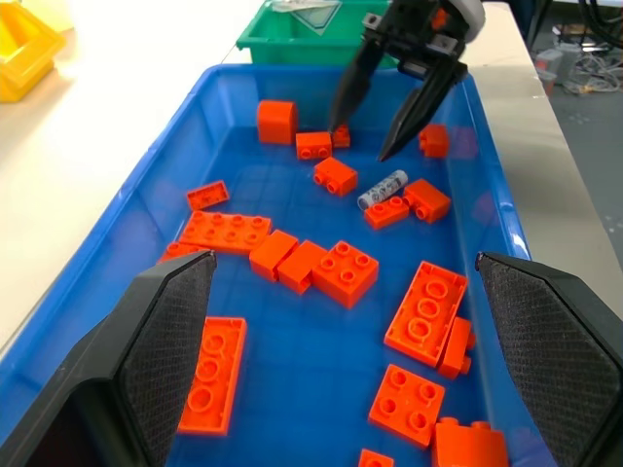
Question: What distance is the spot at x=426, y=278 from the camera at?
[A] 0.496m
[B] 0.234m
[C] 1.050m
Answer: B

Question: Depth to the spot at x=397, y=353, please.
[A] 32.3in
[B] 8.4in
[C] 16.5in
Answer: B

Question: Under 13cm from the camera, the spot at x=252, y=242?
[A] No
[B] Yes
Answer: A

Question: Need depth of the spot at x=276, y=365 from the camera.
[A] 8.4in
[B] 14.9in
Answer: A

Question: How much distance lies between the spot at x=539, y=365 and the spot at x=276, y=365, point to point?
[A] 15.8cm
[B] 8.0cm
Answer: A

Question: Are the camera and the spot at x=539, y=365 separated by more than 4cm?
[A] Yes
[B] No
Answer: A

